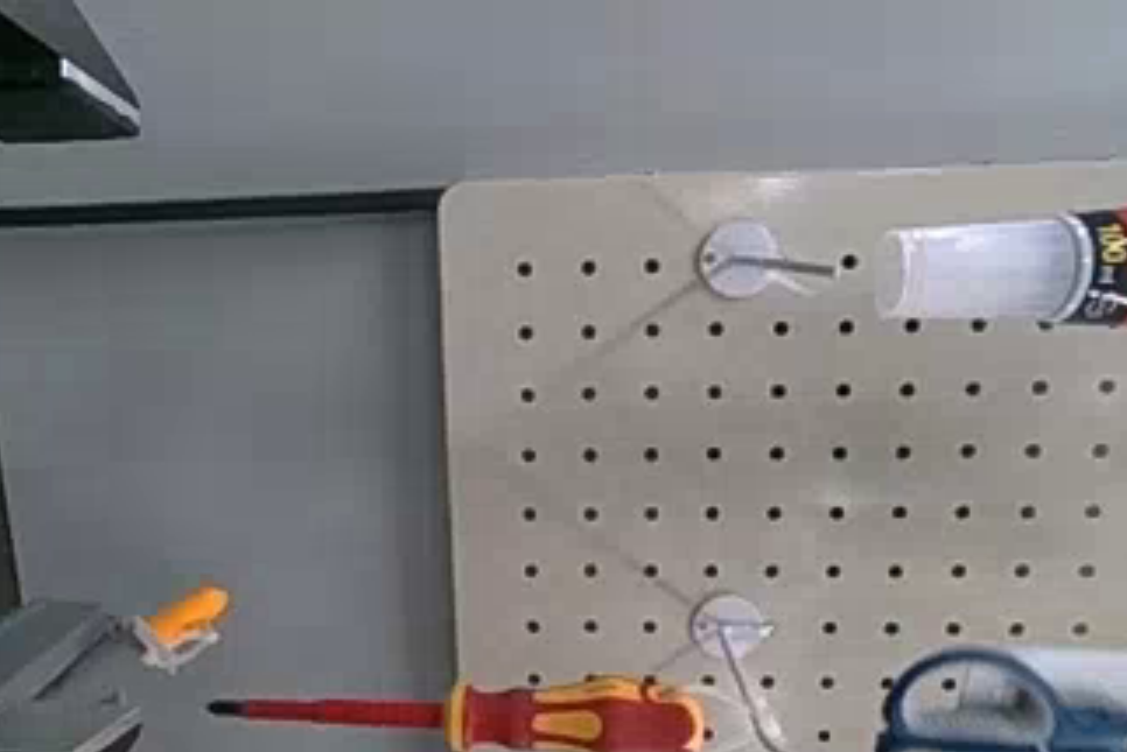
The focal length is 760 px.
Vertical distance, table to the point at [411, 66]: 0 mm
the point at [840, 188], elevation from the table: 26 mm
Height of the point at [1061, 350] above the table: 29 mm
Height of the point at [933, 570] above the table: 31 mm
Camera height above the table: 382 mm
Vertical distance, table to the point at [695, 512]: 30 mm
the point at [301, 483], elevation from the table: 0 mm
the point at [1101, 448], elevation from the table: 30 mm
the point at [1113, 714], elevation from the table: 111 mm
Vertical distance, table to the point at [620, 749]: 125 mm
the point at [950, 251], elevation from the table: 120 mm
